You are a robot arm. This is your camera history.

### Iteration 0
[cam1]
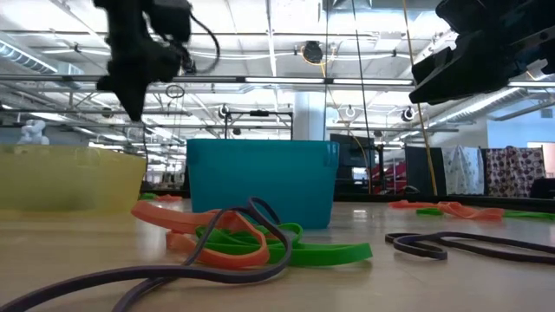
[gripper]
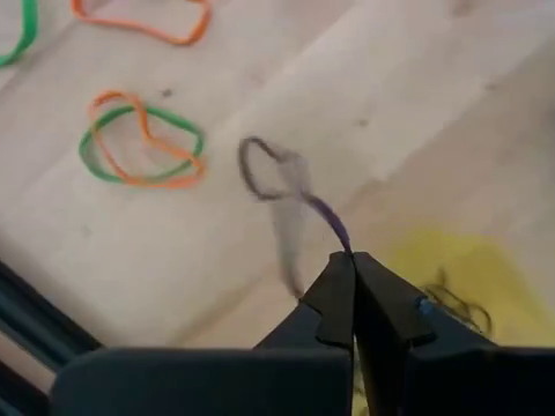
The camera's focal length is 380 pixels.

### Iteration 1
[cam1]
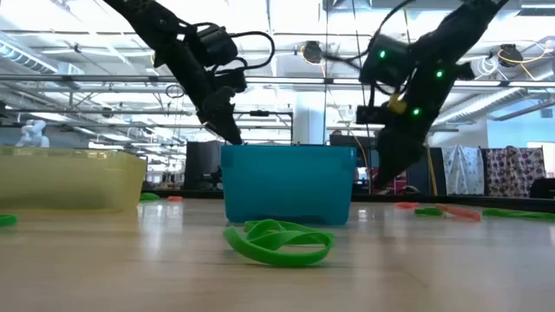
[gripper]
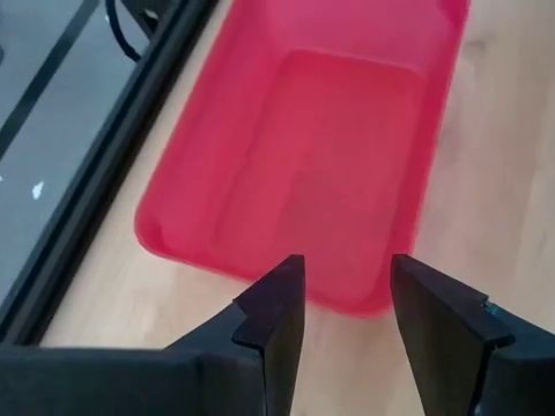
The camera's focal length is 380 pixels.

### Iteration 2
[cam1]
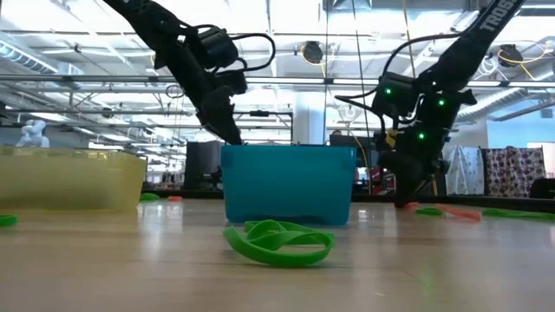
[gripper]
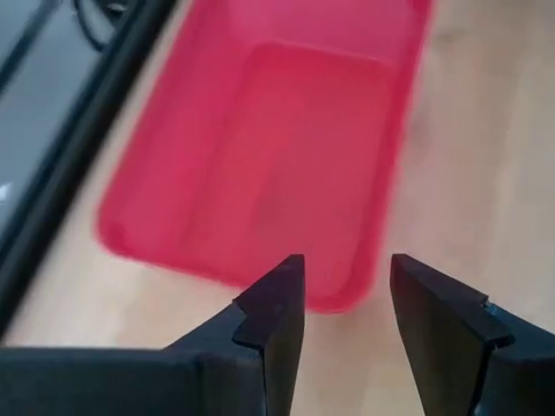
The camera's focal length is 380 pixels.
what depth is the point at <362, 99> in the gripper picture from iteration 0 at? ~9.0 inches.
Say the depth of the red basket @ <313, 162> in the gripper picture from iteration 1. ~9.4 inches.
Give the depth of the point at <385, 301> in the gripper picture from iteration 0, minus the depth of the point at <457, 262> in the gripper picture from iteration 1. -5.2 inches.
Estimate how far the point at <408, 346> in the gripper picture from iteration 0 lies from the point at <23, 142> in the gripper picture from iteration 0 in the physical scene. ~9.8 inches.
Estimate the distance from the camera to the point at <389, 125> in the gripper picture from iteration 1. ~9.4 inches.
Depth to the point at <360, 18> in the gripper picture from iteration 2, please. ~8.9 inches.
